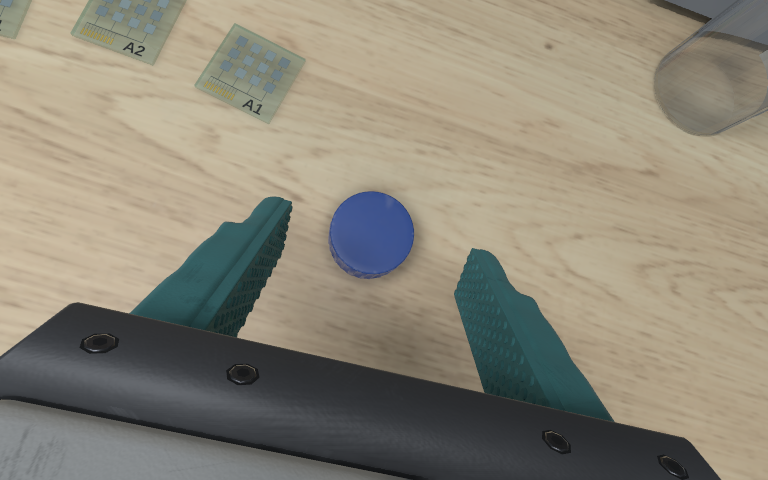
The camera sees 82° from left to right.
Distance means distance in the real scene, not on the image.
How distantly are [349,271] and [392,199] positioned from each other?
47 millimetres

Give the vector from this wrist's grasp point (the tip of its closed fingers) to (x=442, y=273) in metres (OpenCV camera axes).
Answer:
(0.039, 0.016, 0.086)

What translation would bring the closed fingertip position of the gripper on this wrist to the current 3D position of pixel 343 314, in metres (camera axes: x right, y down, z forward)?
(-0.021, 0.039, 0.073)

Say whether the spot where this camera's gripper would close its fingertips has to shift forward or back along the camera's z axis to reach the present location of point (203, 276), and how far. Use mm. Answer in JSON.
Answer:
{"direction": "back", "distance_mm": 79}

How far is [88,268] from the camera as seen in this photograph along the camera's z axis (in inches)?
9.55

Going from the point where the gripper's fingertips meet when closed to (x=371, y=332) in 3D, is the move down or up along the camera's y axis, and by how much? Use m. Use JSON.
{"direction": "down", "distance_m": 0.050}

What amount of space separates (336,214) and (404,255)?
0.04 meters

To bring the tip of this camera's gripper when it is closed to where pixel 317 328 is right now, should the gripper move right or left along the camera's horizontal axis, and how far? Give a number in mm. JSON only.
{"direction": "left", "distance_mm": 35}

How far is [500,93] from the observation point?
301 mm

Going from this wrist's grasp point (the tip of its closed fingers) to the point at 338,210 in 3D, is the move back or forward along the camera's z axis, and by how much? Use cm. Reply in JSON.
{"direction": "forward", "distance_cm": 5.7}

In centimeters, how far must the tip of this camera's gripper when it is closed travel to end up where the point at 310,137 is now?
12.1

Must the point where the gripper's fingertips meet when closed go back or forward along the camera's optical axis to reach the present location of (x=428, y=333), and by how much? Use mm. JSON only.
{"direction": "forward", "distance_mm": 78}

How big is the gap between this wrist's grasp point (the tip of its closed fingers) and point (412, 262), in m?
0.09

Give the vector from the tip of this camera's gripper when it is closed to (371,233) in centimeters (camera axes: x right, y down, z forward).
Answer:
(-0.4, -0.8, 5.7)

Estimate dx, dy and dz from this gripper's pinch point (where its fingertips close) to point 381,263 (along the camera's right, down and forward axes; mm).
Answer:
(2, 9, 55)

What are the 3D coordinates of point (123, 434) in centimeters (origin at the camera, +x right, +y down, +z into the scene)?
(-3.0, 2.2, 5.1)

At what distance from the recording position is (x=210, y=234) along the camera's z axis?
0.26m

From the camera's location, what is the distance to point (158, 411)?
56mm

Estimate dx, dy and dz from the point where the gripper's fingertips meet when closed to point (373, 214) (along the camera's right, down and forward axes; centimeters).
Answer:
(-0.3, -1.8, 6.0)
